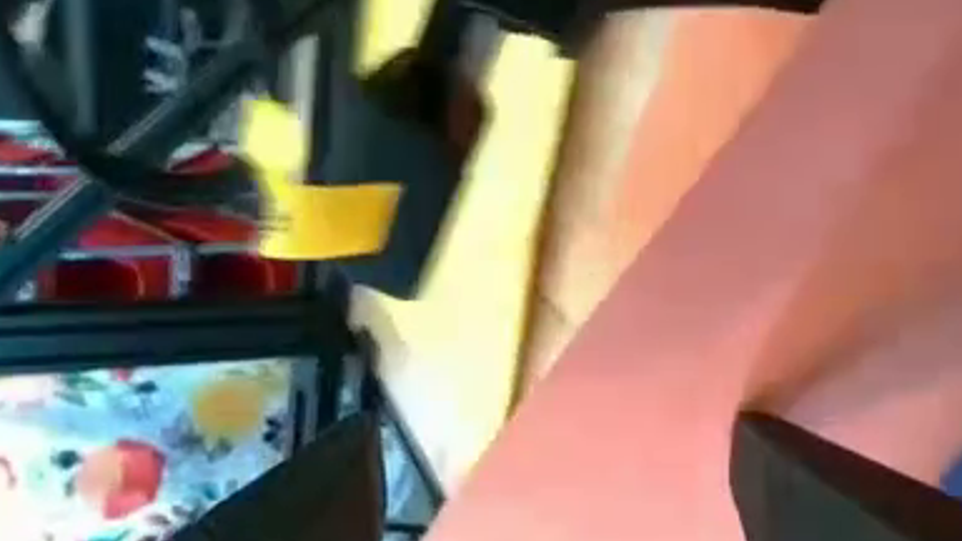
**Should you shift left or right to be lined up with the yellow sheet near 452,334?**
left

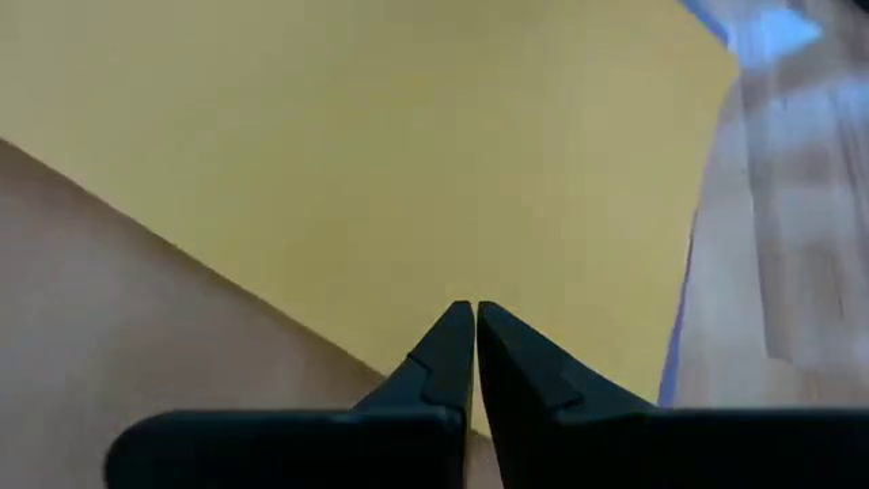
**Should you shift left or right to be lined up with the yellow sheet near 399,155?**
left

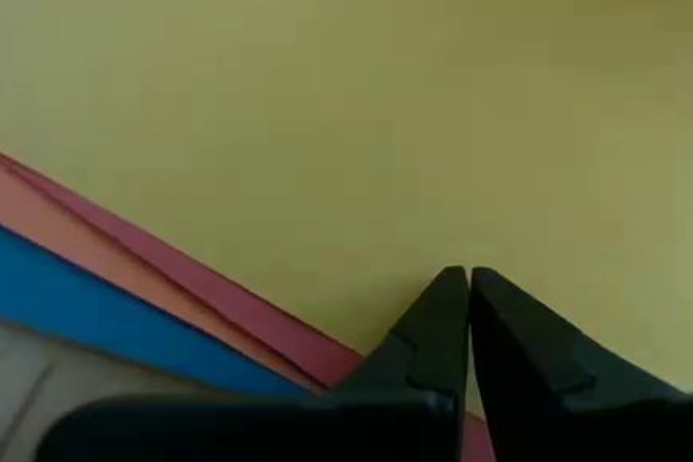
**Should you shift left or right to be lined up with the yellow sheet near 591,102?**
right

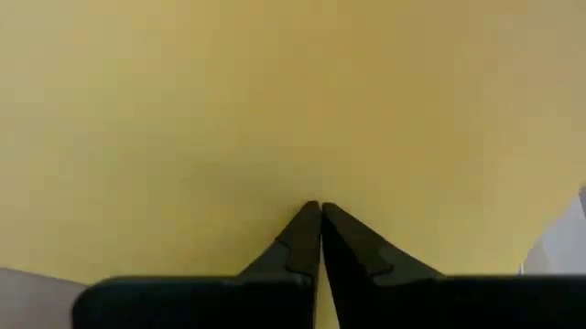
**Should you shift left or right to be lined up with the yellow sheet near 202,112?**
left

